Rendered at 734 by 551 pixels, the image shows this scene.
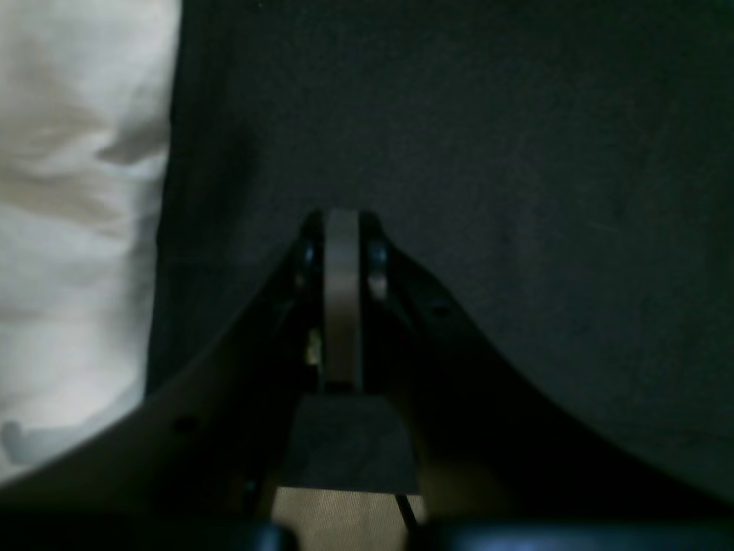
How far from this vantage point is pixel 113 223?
0.162 metres

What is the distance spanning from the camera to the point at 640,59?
202 mm

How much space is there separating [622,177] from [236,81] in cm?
18.8

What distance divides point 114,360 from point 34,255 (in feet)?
0.169

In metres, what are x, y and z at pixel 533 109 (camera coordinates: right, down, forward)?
(0.076, -0.076, 0.195)

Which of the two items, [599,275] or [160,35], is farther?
[599,275]

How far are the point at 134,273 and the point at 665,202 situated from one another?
258 mm

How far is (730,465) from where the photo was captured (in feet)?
0.931

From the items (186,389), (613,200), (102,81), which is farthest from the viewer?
(613,200)

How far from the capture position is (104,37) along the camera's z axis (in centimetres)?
14.9

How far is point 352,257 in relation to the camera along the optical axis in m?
0.091

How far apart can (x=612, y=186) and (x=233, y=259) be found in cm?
18.7

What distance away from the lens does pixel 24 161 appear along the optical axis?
0.151 meters

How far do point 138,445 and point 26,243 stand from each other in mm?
151

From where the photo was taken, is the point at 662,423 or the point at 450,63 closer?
the point at 450,63

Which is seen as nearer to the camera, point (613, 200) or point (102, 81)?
point (102, 81)

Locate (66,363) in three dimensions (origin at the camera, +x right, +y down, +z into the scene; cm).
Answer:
(-12.5, 3.6, 16.8)

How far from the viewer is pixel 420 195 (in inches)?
7.52

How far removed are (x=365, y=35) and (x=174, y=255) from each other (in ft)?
0.393

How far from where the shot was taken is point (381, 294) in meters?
0.086

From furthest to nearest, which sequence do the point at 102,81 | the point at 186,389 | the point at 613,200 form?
the point at 613,200, the point at 102,81, the point at 186,389

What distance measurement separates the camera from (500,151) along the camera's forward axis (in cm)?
19.5

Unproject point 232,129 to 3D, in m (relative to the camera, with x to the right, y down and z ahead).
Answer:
(-0.055, -0.059, 0.168)
